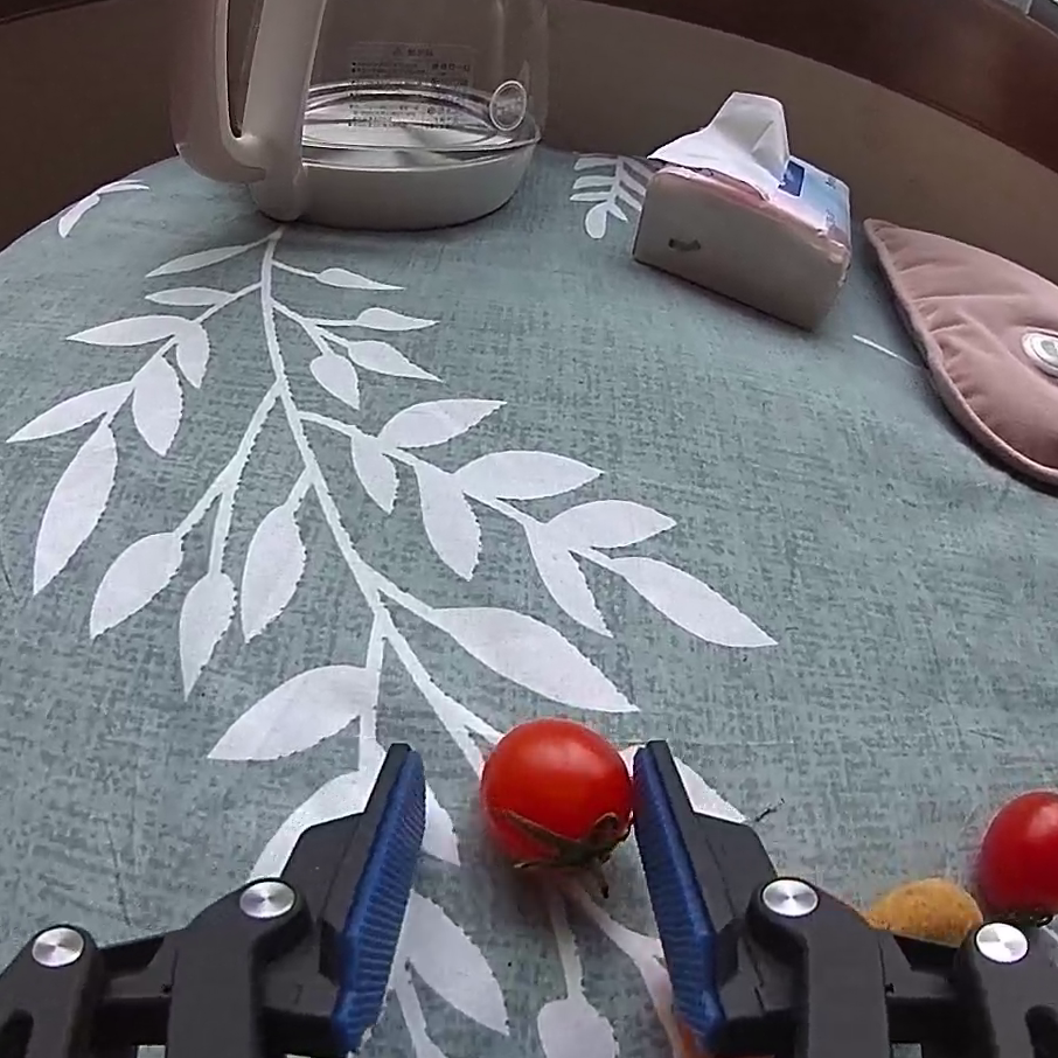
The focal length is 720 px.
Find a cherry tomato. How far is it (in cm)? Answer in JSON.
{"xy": [557, 786], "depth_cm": 11.4}
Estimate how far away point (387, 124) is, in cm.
27.4
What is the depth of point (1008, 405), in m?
0.242
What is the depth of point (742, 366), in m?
0.238
